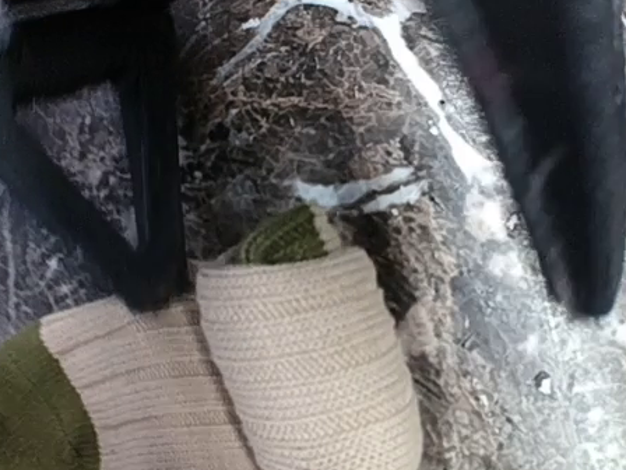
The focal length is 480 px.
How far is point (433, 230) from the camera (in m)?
0.117
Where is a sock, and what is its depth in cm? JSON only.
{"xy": [295, 318], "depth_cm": 7.9}
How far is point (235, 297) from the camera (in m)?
0.080
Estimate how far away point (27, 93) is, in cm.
8.8
